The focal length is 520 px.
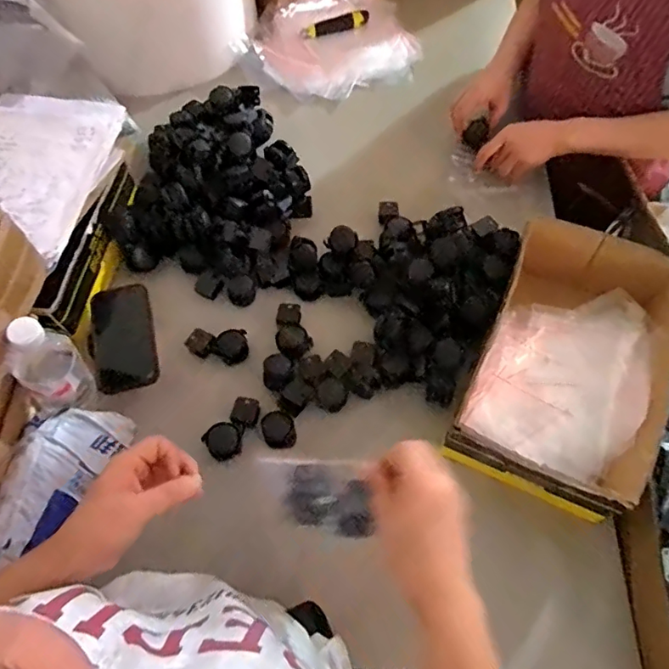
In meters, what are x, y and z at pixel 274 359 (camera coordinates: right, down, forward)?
(-0.083, 0.035, 0.722)

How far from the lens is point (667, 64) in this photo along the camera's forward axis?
0.760 meters

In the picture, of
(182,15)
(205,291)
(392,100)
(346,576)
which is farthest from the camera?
(392,100)

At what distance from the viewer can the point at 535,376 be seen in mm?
718

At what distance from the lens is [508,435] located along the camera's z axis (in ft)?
2.229

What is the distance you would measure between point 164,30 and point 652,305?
935 millimetres

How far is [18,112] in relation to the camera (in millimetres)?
832

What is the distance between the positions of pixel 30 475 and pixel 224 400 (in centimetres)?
24.2

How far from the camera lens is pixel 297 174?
32.00 inches

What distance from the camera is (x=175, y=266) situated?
810 millimetres

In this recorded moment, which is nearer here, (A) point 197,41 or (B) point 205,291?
(B) point 205,291

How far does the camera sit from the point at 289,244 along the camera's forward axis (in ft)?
2.624

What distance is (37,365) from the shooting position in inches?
25.91

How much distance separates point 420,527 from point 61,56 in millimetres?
959

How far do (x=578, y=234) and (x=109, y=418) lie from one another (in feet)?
2.268

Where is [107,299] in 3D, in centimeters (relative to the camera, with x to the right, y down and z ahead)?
(-32.8, -5.1, 75.3)

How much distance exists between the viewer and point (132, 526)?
1.406ft

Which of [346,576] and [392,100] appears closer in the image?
[346,576]

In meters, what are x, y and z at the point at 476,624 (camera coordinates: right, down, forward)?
(0.103, 0.209, 0.375)

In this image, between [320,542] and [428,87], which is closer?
[320,542]

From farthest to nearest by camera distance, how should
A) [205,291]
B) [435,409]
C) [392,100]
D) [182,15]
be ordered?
1. [392,100]
2. [182,15]
3. [205,291]
4. [435,409]

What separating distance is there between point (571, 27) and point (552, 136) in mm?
179

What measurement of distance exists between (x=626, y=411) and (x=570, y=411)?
0.238ft
